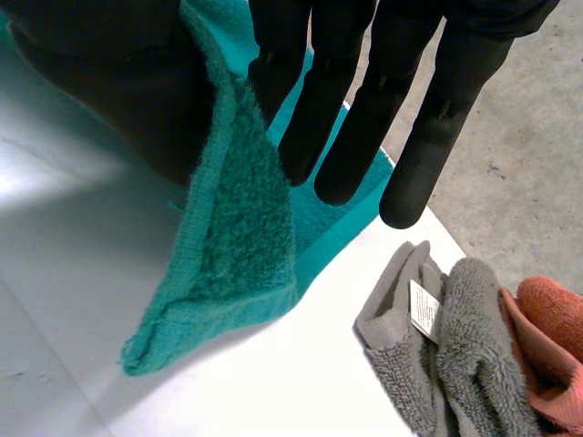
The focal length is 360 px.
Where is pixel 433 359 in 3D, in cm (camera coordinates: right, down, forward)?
(9.4, 9.3, 23.2)

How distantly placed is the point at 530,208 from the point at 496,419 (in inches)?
16.37

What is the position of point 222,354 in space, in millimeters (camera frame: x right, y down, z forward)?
(-29, 61, 157)

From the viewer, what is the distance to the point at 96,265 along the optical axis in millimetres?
140

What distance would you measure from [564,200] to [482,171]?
0.367 ft

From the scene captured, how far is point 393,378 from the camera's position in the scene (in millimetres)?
204

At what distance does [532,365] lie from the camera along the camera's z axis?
23.1 centimetres

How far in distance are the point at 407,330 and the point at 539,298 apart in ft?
0.44

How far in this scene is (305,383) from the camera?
17.7 cm

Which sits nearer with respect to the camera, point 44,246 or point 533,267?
point 44,246

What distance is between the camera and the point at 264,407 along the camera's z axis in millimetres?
159

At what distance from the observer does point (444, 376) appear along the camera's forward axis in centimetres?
20.8

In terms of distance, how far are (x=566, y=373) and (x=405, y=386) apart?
82mm

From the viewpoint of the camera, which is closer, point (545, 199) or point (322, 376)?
point (322, 376)

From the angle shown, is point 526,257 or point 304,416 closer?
point 304,416

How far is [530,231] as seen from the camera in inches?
20.58

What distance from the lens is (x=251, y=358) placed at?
0.542 feet
